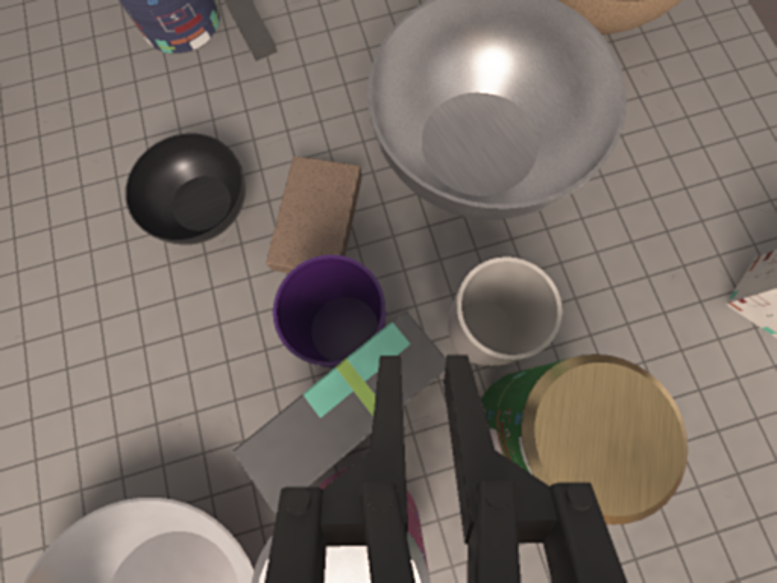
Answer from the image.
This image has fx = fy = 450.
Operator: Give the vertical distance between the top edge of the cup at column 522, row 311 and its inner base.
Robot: 0.079 meters.
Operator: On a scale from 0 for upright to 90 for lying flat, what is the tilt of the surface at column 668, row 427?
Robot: 90°.
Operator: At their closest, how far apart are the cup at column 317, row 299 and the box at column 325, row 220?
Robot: 0.010 meters.
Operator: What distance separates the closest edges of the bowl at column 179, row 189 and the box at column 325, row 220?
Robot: 0.025 meters.
